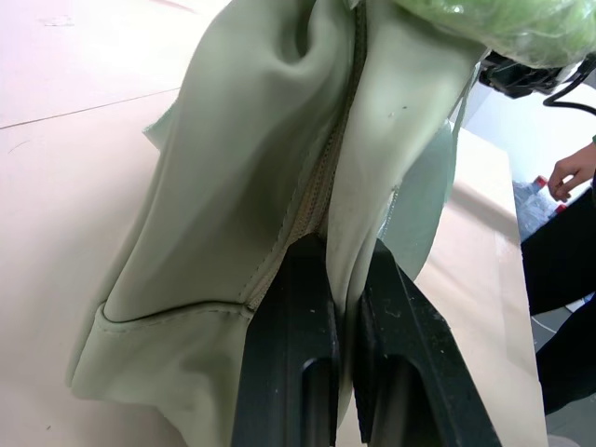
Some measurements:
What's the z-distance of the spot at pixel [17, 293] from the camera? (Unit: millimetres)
It's roughly 155 millimetres from the lens.
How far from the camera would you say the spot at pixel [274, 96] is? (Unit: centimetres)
That's 6.9 centimetres.
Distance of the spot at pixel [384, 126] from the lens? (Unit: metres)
The depth is 0.062 metres.
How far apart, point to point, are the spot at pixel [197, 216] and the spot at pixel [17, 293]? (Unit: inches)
approx 5.1 inches
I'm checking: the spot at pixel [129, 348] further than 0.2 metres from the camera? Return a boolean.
False
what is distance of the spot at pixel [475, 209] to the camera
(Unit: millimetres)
Its depth is about 417 millimetres.
